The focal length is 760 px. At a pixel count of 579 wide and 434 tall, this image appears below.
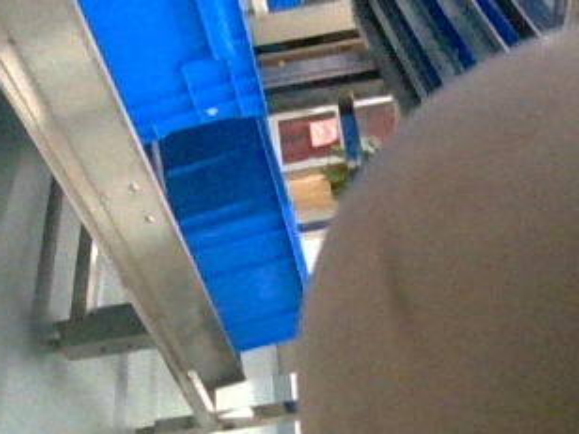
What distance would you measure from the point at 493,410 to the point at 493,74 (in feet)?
0.10

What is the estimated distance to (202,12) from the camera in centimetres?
73.6

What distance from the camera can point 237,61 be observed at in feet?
2.54

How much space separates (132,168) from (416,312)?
0.70 meters

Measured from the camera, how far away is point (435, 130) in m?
0.07

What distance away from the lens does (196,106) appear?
797mm

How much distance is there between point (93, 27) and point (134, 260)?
0.28 m

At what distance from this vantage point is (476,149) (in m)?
0.06

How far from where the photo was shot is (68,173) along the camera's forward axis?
72.0 cm

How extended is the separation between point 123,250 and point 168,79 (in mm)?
202

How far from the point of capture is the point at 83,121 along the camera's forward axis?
680 millimetres

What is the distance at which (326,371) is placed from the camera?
6.6 cm

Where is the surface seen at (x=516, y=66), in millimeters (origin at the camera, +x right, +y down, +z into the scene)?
(19, -13, 65)

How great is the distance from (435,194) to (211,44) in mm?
731

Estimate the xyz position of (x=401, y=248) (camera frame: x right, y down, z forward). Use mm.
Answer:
(9, 3, 61)

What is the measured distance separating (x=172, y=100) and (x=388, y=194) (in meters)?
0.74

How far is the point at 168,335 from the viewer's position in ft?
3.51

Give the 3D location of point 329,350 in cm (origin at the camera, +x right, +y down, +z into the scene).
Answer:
(0.4, 1.2, 6.6)
